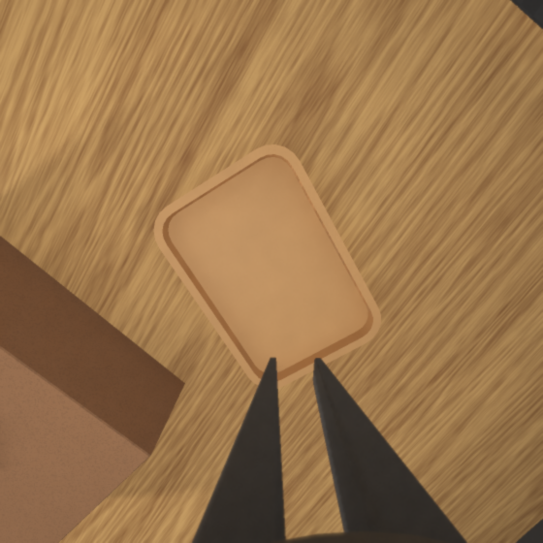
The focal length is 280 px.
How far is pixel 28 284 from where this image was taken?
22.8 cm

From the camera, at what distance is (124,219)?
9.52 inches

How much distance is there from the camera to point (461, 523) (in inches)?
12.61

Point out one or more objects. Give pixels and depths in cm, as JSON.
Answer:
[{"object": "tray", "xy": [269, 266], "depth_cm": 24.8}]

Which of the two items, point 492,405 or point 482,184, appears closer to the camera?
point 482,184

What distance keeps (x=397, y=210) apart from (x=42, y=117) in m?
0.295

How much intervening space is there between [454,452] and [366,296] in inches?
8.26

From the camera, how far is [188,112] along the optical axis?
223mm

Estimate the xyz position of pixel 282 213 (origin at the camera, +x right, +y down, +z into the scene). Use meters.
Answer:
(0.009, -0.048, 0.238)

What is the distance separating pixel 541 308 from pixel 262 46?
12.96 inches

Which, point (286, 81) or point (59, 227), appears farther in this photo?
point (59, 227)

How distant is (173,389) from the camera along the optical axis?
26.0cm

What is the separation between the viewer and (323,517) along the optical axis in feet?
1.043

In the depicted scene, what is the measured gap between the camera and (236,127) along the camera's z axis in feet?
0.740

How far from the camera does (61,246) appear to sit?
24.7cm

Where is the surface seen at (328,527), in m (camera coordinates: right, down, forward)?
(0.064, 0.288, 0.321)

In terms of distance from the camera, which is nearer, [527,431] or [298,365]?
[298,365]

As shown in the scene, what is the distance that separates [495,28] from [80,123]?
0.323 metres
